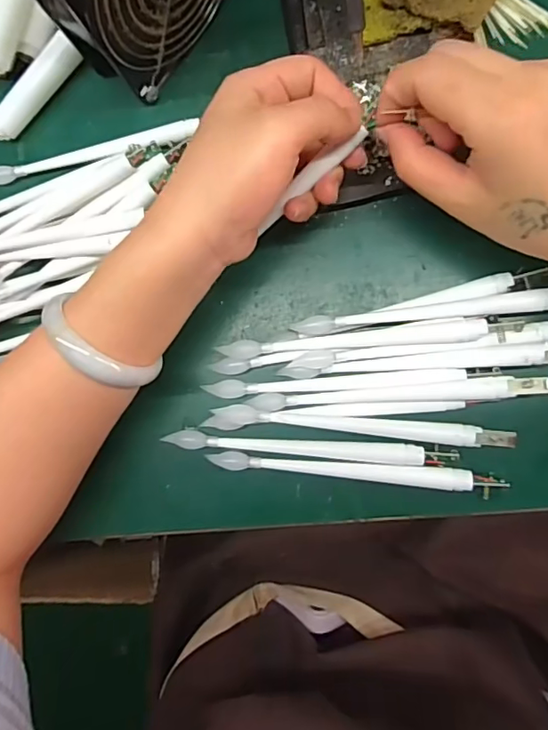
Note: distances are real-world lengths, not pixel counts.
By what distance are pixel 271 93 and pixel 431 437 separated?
19.4 cm

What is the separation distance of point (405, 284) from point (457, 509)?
0.126m

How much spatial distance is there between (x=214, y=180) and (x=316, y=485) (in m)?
0.177

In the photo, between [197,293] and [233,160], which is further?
[197,293]

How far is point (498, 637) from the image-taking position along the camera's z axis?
1.112ft

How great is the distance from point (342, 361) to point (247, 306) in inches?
2.59

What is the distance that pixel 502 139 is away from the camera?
20.4 cm

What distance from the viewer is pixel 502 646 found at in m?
0.327

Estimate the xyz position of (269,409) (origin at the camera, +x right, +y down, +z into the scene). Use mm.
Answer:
(-3, 24, 302)

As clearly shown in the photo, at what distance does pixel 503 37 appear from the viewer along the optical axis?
0.296m

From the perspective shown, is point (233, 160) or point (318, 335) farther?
point (318, 335)

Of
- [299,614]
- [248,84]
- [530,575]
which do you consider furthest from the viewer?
[530,575]

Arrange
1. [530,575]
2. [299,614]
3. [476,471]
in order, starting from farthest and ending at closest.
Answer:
[530,575]
[299,614]
[476,471]

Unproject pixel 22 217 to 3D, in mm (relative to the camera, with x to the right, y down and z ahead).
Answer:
(-150, -89, 310)

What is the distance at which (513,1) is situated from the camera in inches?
11.51

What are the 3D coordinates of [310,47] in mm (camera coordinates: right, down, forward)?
(21, -186, 296)

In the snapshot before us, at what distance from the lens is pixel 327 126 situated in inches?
9.10

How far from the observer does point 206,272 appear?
24.9 centimetres

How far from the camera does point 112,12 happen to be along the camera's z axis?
0.245 m

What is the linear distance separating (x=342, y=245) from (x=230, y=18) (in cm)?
16.3

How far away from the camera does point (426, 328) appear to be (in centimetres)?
28.7

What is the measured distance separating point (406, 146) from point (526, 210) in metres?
0.062

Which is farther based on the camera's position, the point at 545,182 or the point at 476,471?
the point at 476,471
